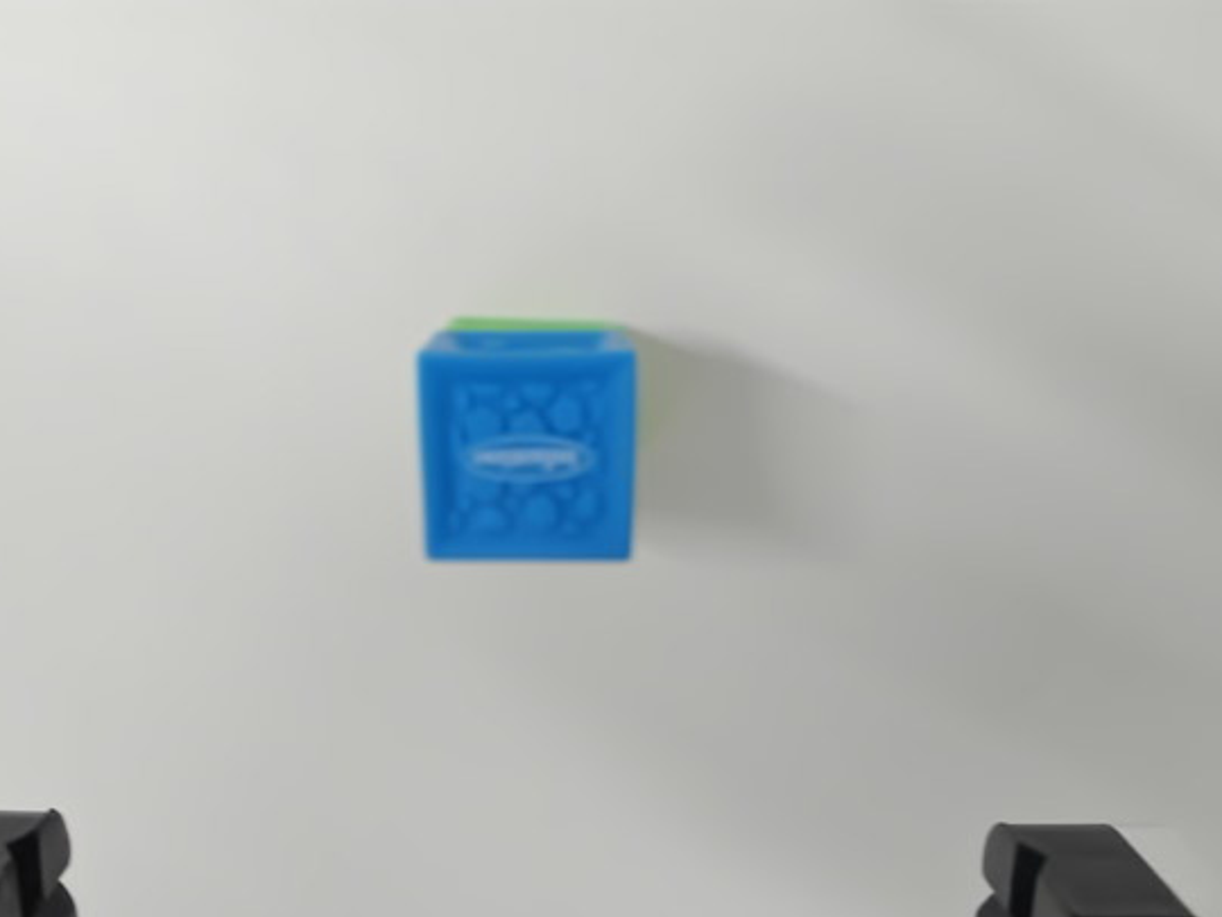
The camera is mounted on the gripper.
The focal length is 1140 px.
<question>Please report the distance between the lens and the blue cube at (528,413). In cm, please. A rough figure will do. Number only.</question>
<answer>28</answer>
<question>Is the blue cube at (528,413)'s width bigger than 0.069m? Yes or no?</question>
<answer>No.</answer>
